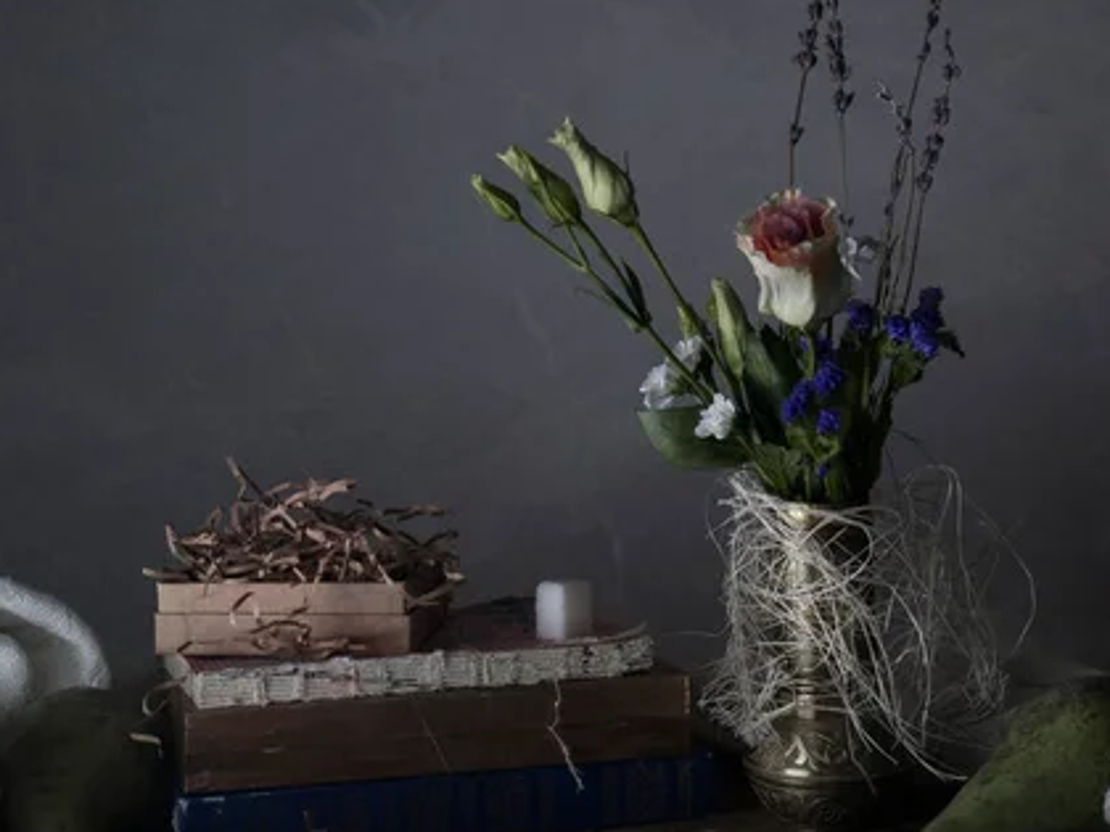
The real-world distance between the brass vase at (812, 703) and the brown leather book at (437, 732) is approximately 142 mm.
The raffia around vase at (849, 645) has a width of 123 mm.
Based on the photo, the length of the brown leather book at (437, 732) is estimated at 192 mm.
